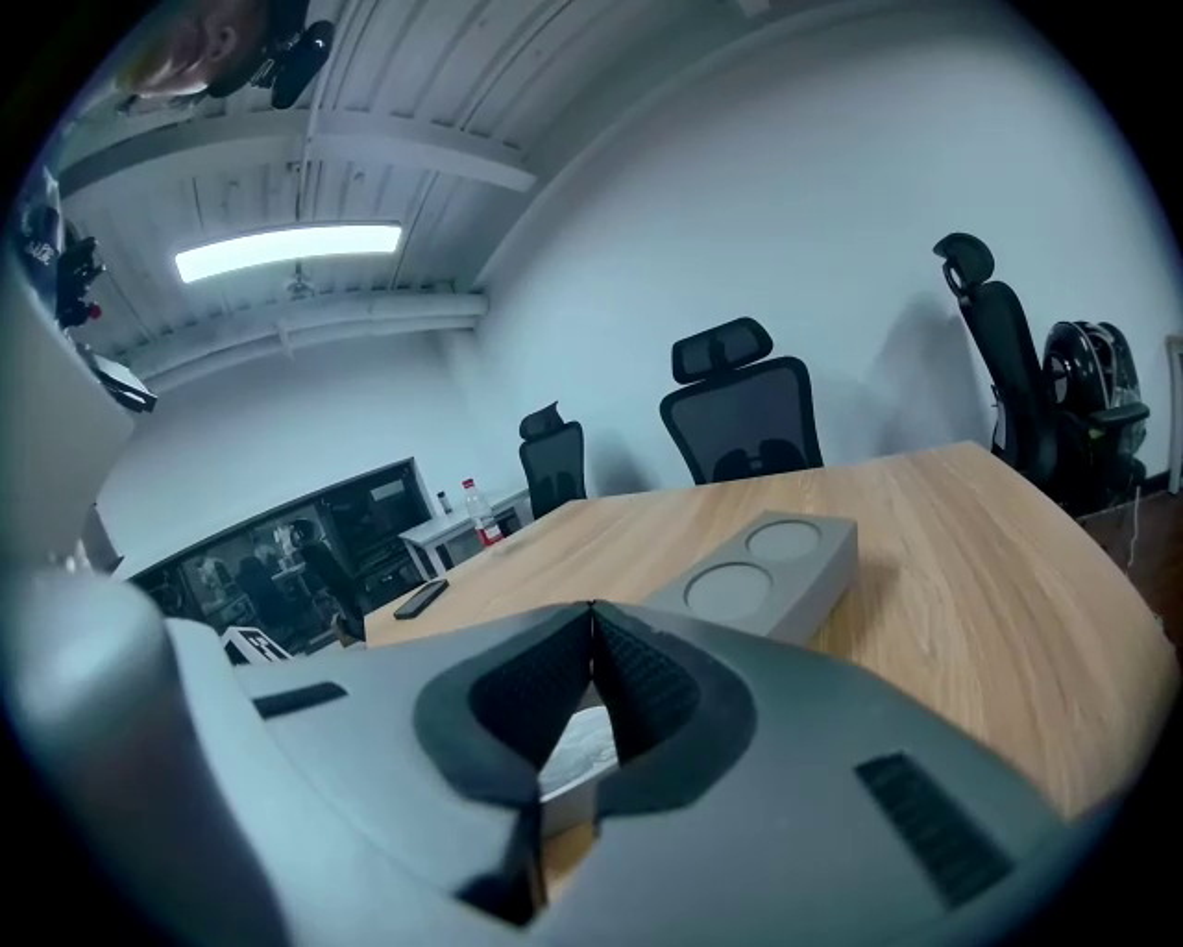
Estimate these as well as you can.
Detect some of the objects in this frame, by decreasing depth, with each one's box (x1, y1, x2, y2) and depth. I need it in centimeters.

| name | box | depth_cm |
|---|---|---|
| black mesh office chair | [519, 403, 586, 520] | 160.0 |
| white side table | [399, 488, 532, 581] | 155.8 |
| black mesh office chair | [660, 318, 823, 485] | 88.3 |
| clear plastic bottle | [462, 479, 503, 547] | 75.7 |
| black smartphone | [394, 579, 449, 620] | 59.9 |
| gray block with recesses | [645, 510, 858, 644] | 20.8 |

